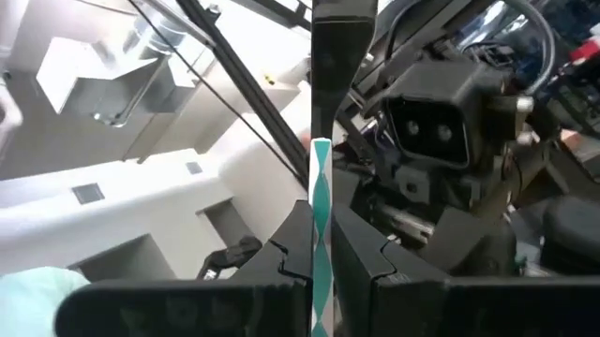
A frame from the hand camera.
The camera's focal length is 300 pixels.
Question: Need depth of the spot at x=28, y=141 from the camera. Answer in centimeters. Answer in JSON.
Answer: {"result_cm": 248.8}

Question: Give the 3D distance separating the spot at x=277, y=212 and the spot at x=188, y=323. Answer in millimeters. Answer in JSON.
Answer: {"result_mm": 4816}

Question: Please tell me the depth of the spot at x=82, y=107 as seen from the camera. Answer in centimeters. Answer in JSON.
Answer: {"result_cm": 207.9}

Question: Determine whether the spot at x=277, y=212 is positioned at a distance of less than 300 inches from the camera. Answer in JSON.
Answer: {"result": true}

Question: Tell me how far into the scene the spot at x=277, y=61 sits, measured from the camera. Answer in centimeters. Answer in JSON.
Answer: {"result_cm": 361.7}

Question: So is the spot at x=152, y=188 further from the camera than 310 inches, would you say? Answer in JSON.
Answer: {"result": false}

